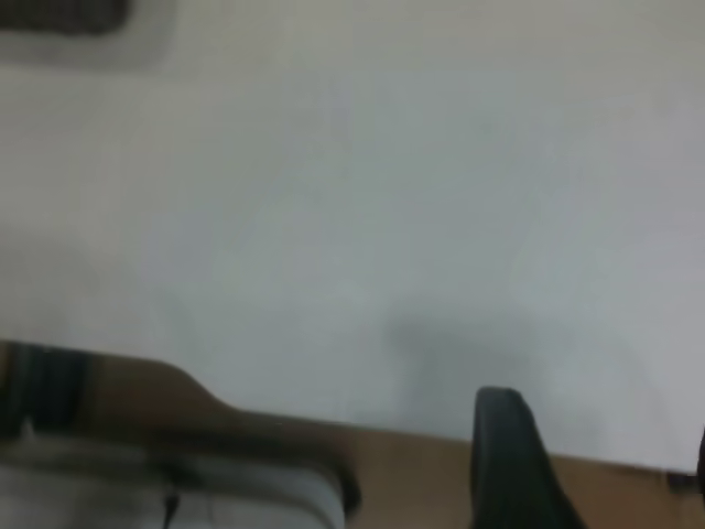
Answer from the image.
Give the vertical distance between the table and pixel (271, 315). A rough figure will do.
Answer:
0 in
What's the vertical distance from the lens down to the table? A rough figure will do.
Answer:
18 in
